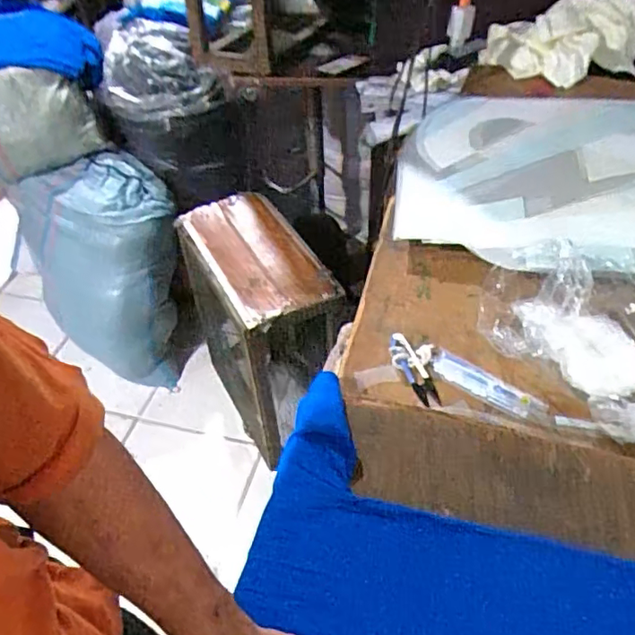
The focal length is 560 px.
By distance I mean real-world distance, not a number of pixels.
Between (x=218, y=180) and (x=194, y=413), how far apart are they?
2.405 feet

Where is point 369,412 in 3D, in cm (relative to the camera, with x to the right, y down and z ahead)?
(6.4, 11.6, 69.1)

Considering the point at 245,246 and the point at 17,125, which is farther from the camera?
the point at 17,125

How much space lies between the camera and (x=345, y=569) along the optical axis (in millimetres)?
569

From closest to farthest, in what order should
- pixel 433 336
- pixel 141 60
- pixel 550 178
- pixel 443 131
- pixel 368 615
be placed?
pixel 368 615
pixel 433 336
pixel 550 178
pixel 443 131
pixel 141 60

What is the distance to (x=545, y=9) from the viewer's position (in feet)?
3.948

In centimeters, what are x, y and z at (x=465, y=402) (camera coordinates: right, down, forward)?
(19.4, 11.2, 74.3)

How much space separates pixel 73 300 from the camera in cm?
172.3

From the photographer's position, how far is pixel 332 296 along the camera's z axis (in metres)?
1.215

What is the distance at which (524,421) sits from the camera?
725 mm

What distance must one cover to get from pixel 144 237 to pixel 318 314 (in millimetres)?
659

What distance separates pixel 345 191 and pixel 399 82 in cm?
93.7

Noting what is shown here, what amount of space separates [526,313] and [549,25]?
2.486ft

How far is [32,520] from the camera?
0.386m

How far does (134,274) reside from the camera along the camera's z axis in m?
1.662

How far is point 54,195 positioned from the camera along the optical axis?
160.7 cm

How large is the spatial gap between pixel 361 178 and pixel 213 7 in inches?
29.55

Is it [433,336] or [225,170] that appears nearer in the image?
[433,336]

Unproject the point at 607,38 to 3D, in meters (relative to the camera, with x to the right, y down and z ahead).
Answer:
(0.668, -0.643, 1.301)

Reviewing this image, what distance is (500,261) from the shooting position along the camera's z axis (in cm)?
85.7

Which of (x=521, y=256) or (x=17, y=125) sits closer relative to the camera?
(x=521, y=256)

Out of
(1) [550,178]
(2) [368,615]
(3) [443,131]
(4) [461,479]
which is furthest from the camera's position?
(3) [443,131]

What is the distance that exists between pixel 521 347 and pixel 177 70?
1286 mm
